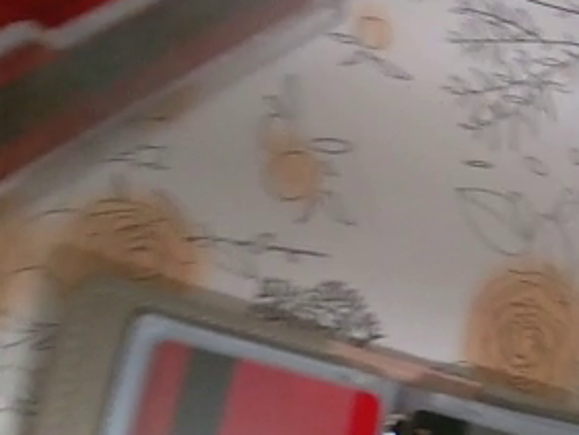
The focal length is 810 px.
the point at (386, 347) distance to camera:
0.190 m.
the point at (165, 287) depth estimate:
0.171 m.
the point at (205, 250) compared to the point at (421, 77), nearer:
The point at (205, 250).
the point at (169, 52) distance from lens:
0.159 m.
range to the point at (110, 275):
0.167 m.
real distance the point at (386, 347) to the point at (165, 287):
0.055 m.
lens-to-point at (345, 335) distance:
0.186 m.
